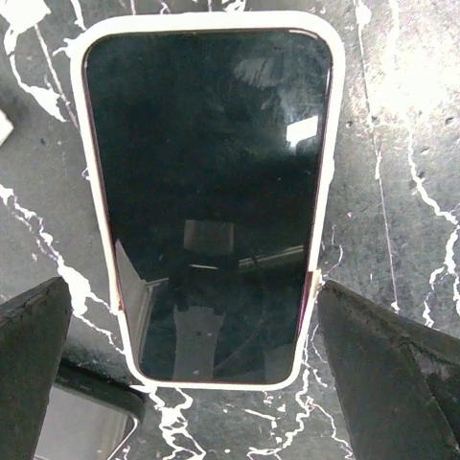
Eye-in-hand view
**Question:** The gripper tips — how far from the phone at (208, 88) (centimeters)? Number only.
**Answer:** 6.7

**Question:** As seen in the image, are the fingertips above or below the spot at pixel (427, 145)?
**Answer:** below

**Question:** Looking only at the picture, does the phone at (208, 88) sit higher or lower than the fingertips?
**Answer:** higher

